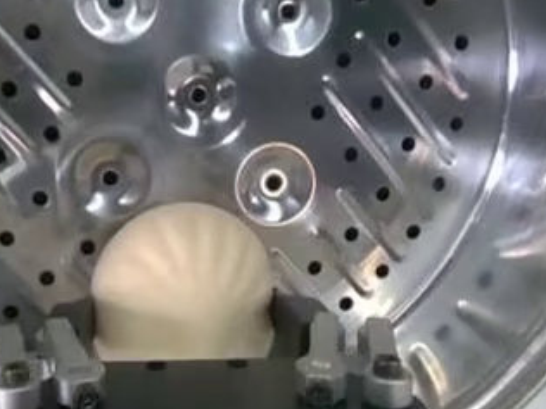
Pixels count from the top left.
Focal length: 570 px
Input: How far is point (21, 135) from me, looking through this camera?
A: 1.026 m
B: 0.478 m
C: 0.223 m
Output: C
Input: How far is point (355, 264) from point (517, 14)?
A: 0.265 m
B: 0.030 m
C: 0.062 m
D: 0.128 m
Output: D
Input: Point (21, 135) from point (539, 4), distance?
A: 0.219 m
B: 0.102 m
Output: A
Input: What's the camera depth reading for point (517, 14)?
A: 0.399 m
B: 0.259 m
C: 0.614 m
D: 0.945 m
Output: B
